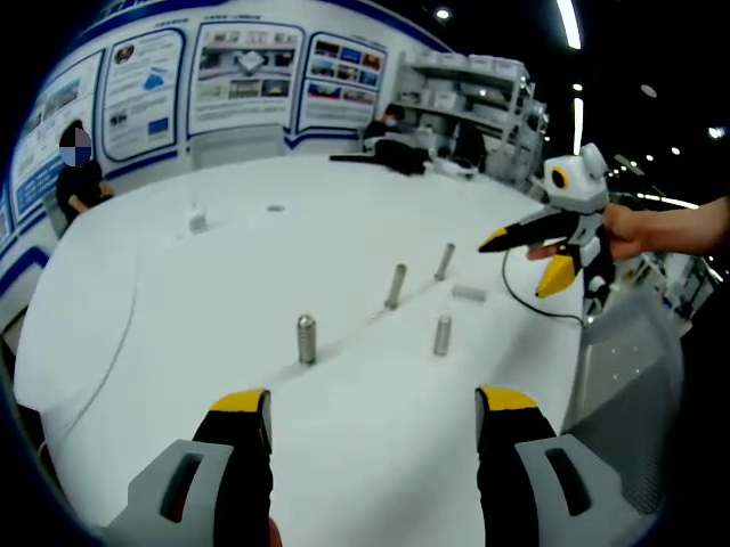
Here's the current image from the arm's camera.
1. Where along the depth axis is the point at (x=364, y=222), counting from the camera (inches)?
18
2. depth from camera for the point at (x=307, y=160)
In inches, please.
36
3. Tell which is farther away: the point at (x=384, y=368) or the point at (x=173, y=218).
point at (x=173, y=218)
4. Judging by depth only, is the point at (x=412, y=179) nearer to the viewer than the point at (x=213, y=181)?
Nope
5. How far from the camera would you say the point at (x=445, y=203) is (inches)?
27
